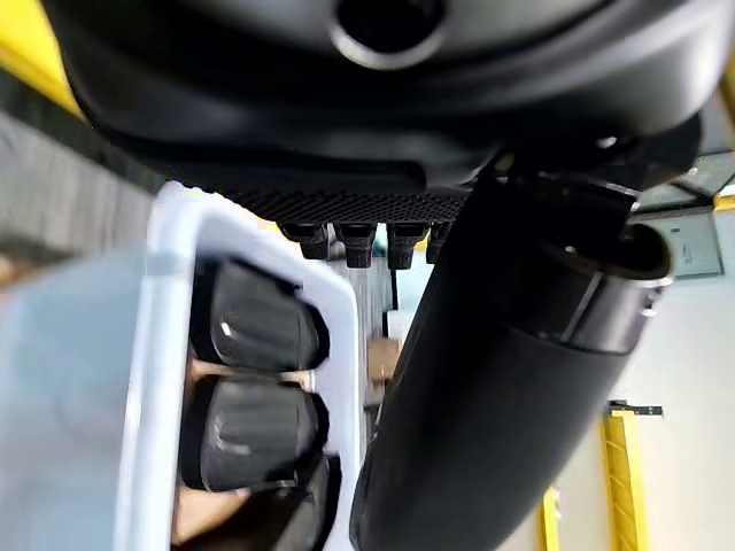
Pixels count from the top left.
Which is closer to the camera if you compare the spot at (x=558, y=48) and the spot at (x=51, y=243)?

The spot at (x=558, y=48)

Of the spot at (x=49, y=317) and the spot at (x=74, y=235), which is a longer way from the camera?

The spot at (x=74, y=235)

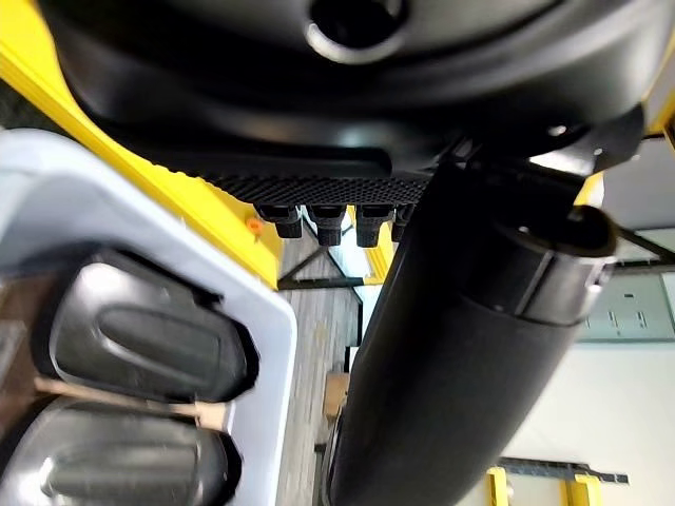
Which is closer to the camera if you compare the spot at (x=289, y=220) and the spot at (x=385, y=416)?

The spot at (x=385, y=416)

Of the spot at (x=400, y=420) and the spot at (x=131, y=324), which is a longer way from the camera?

The spot at (x=131, y=324)

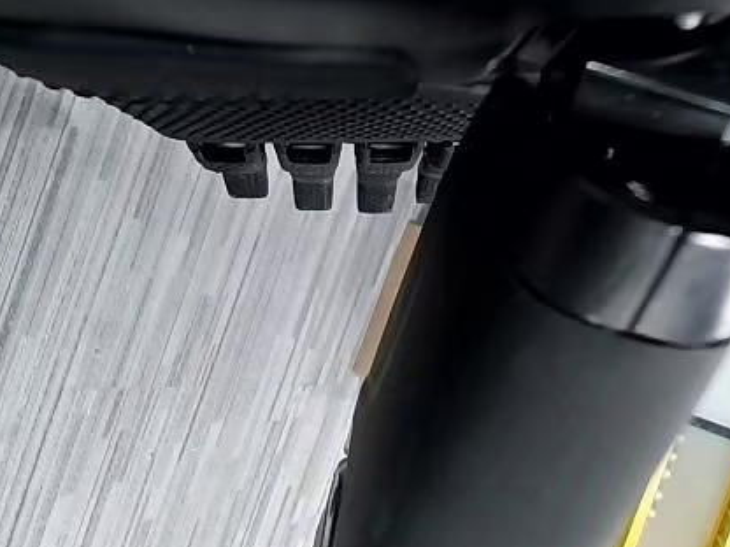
Which is closer to the camera if you compare the spot at (x=383, y=402) and the spot at (x=251, y=370)?

The spot at (x=383, y=402)

Of the spot at (x=132, y=56) and the spot at (x=164, y=274), which is a longer way from the camera?

The spot at (x=164, y=274)

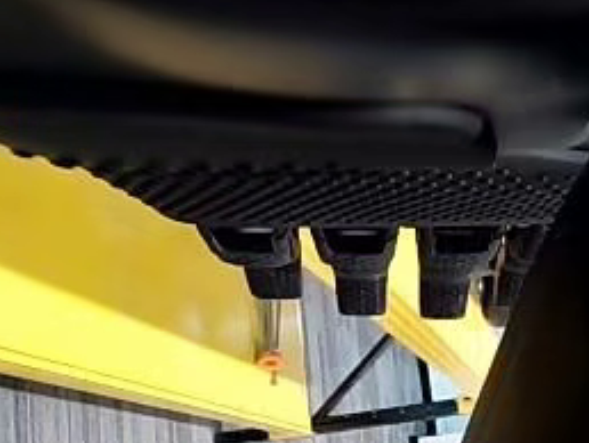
Which is closer to the camera if you compare the spot at (x=286, y=272) and the spot at (x=553, y=357)?

The spot at (x=553, y=357)

Of the spot at (x=567, y=213) and the spot at (x=158, y=311), which is a longer way from the camera?

The spot at (x=158, y=311)

